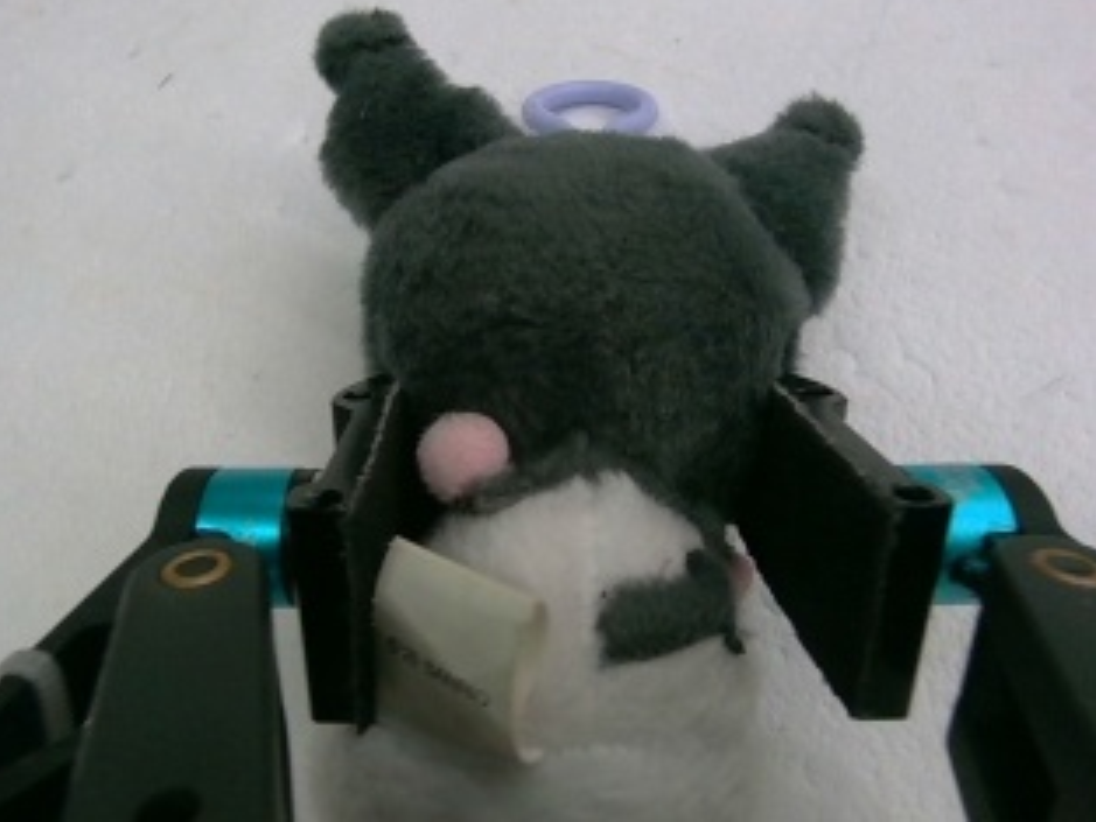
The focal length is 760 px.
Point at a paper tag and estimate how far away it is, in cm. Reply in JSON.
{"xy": [460, 627], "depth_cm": 7.2}
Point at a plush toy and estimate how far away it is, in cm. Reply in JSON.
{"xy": [600, 271], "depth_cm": 8.0}
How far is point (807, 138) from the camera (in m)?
0.106
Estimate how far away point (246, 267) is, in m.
0.157
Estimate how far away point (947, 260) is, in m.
0.141
